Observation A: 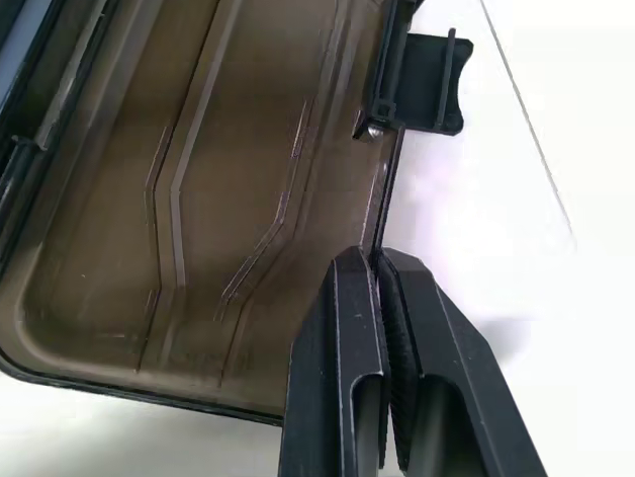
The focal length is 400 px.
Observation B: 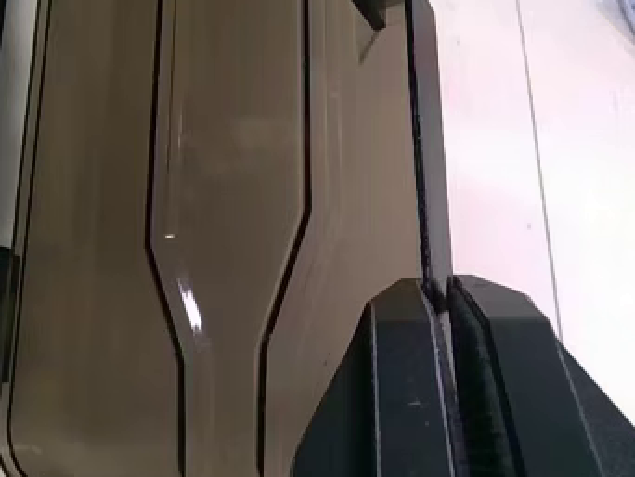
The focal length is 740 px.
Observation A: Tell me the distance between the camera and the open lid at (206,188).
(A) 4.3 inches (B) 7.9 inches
A

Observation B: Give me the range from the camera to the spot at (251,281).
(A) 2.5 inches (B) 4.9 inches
B

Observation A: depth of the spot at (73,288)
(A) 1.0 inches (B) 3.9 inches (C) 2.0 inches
B

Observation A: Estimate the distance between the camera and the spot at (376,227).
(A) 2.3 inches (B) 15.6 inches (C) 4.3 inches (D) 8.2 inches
C

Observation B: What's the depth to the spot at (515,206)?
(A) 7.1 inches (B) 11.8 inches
B

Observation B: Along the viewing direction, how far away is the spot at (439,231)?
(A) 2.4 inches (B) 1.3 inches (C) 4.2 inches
C

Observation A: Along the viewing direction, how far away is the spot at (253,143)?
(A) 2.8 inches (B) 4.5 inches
B

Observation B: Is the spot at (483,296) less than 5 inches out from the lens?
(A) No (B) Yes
B

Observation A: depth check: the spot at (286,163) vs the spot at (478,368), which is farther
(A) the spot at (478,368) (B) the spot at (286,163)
B

